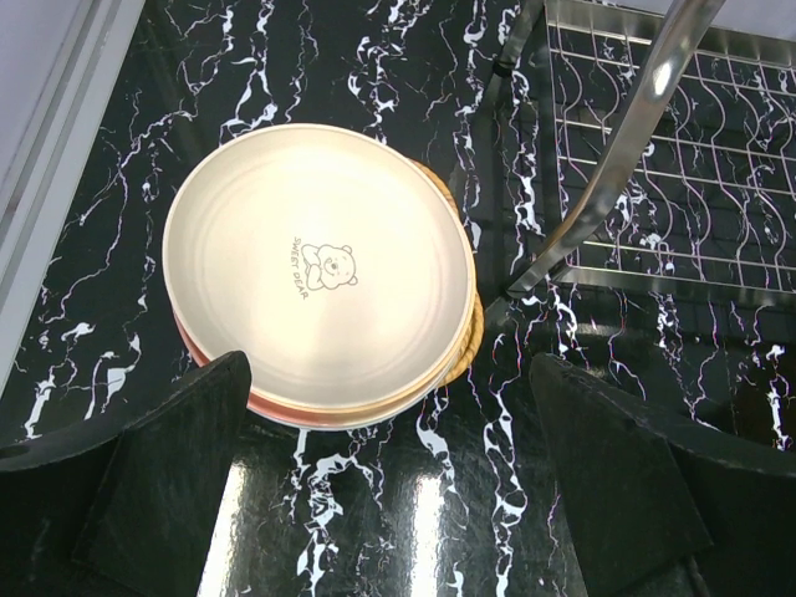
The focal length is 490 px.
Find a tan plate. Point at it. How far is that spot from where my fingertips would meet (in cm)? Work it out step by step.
Where the fingertips would meet: at (393, 366), depth ≈ 14.9 cm
Tan plate: at (319, 260), depth ≈ 33.2 cm
Ahead = object depth - fingertip depth = 33.2 - 14.9 = 18.3 cm
Right of the fingertips ≈ -5.3 cm
Down from the fingertips ≈ -4.8 cm
Distance = √(ahead² + right² + down²) = √(18.3² + (-5.3)² + (-4.8)²) = 19.6 cm
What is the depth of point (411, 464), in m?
0.372
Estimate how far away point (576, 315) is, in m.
0.434
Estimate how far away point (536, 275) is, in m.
0.390
